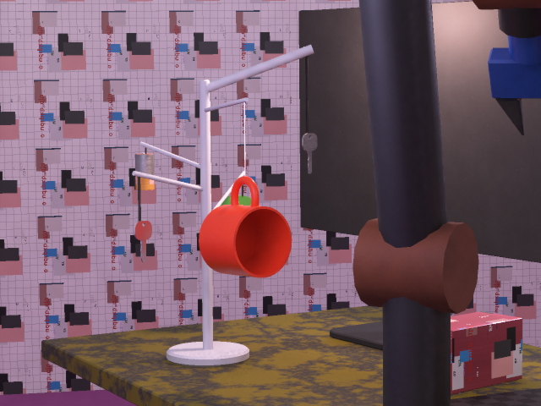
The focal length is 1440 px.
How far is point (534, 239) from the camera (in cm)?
187.1
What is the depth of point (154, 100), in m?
5.06
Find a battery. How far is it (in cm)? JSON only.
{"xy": [144, 167], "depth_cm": 199.7}
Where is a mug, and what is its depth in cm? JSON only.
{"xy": [252, 237], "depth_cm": 184.0}
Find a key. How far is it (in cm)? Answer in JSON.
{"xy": [309, 146], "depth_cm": 194.4}
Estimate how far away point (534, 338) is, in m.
5.41
